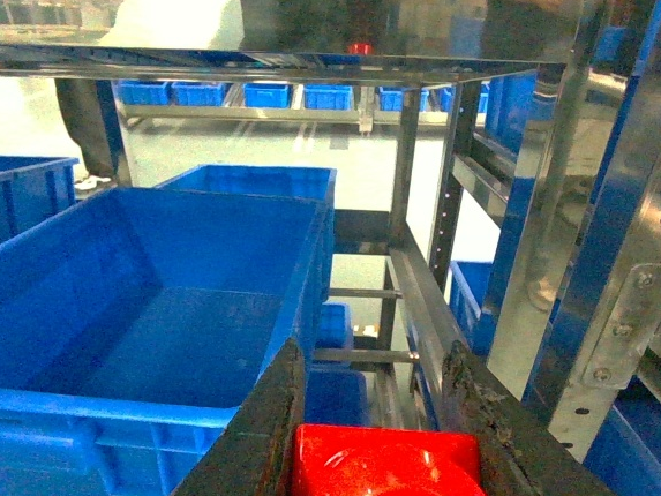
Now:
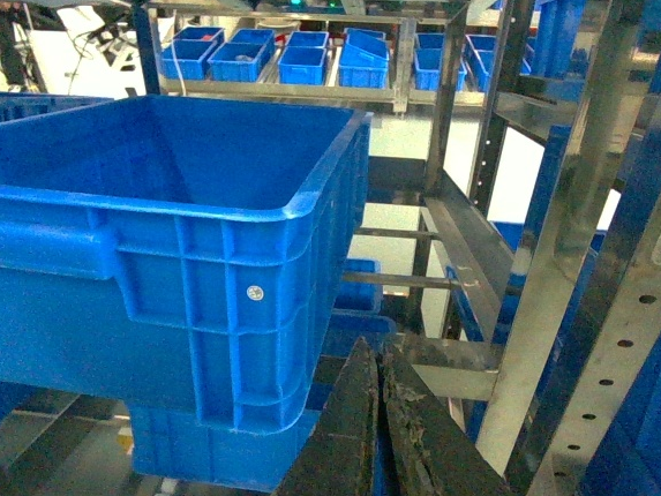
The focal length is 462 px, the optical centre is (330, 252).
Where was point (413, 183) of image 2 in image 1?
[378, 234]
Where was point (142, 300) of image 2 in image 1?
[120, 479]
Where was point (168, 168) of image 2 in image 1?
[137, 254]
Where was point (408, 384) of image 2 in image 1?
on the gripper
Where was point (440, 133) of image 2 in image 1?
[401, 188]
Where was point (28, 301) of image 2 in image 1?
[7, 478]
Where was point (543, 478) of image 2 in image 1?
out of view
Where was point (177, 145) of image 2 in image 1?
[145, 232]
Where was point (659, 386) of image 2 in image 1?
[601, 464]
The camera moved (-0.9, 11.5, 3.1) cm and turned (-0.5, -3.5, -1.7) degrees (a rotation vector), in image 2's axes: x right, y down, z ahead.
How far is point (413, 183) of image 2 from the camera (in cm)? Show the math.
Match in image 1: (378, 234)
Lens distortion: small
Corrected for the turn = (378, 234) rotated by (0.5, 3.5, 1.7) degrees = (407, 232)
Parallax in y = 232 - 183 = 49 px
Pixels from centre = 232 - 252 = -20 px
Depth = (focal length · move down - pixels from centre · move ahead) / parallax = (462 · 11.5 - (-20) · 3.1) / 49 = (5313 - (-62)) / 49 = 5375 / 49 = 109.7 cm
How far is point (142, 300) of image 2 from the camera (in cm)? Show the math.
Match in image 1: (120, 479)
Lens distortion: small
Corrected for the turn = (120, 479) rotated by (0.5, 3.5, 1.7) degrees = (148, 463)
Parallax in y = 463 - 300 = 163 px
Pixels from centre = 463 - 252 = 211 px
Depth = (focal length · move down - pixels from centre · move ahead) / parallax = (462 · 11.5 - 211 · 3.1) / 163 = (5313 - 654.1) / 163 = 4658.9 / 163 = 28.6 cm
